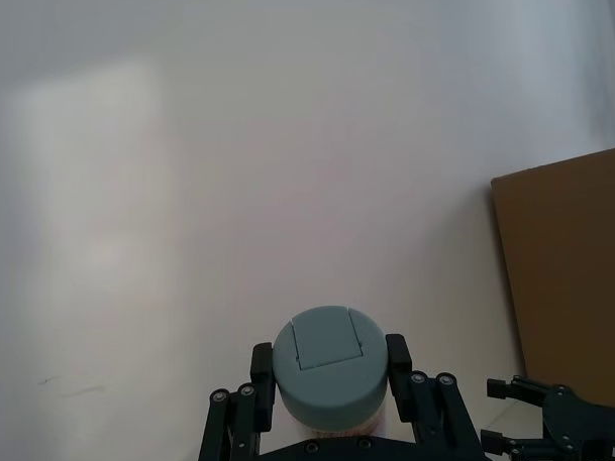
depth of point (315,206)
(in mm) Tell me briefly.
Point (315,206) sits about 631 mm away.
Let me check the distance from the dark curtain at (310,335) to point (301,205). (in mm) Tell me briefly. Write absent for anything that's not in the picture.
absent
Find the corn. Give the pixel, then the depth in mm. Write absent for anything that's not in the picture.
absent
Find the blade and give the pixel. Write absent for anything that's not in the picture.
absent
